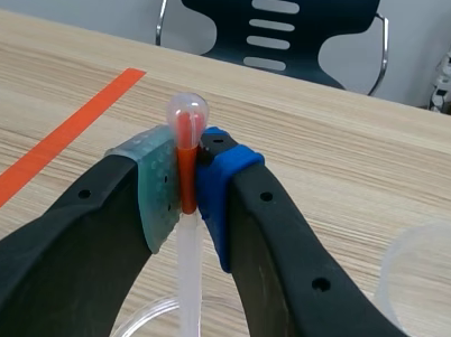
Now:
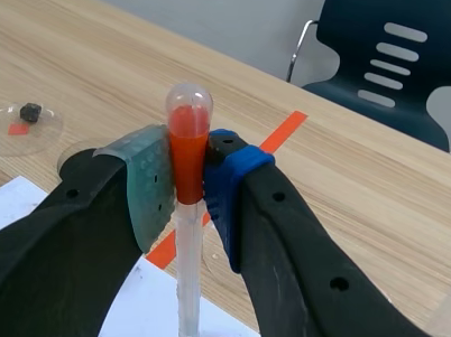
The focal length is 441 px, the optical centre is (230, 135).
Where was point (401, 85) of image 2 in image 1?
[288, 44]
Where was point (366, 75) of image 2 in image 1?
[248, 39]
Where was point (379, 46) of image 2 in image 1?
[255, 2]
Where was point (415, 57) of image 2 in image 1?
[296, 9]
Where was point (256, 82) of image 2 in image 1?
[73, 42]
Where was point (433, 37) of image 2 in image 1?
out of view
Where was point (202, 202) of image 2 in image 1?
on the gripper
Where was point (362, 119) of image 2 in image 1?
[225, 66]
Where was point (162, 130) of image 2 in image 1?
moved
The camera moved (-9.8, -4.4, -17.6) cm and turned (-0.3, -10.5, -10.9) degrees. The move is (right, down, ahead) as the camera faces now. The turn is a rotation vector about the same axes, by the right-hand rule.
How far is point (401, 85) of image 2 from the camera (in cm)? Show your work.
Same point in image 1: (288, 44)
Lens distortion: small
With the camera's turn undone = (288, 44) rotated by (0.3, 10.5, 10.9) degrees = (390, 58)
Shift in y = 58 - 85 = -27 px
Pixels from centre = 58 - 135 = -77 px
Depth = (focal length * move down - pixels from centre * move ahead) / shift = (441 * (-4.4) - (-77) * (-17.6)) / (-27) = (-1940.4 - 1355.2) / (-27) = -3295.6 / (-27) = 122.1 cm
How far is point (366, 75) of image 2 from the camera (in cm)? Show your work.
Same point in image 1: (248, 39)
Lens distortion: small
With the camera's turn undone = (248, 39) rotated by (0.3, 10.5, 10.9) degrees = (349, 47)
Shift in y = 47 - 75 = -28 px
Pixels from centre = 47 - 135 = -88 px
Depth = (focal length * move down - pixels from centre * move ahead) / shift = (441 * (-4.4) - (-88) * (-17.6)) / (-28) = (-1940.4 - 1548.8) / (-28) = -3489.2 / (-28) = 124.6 cm
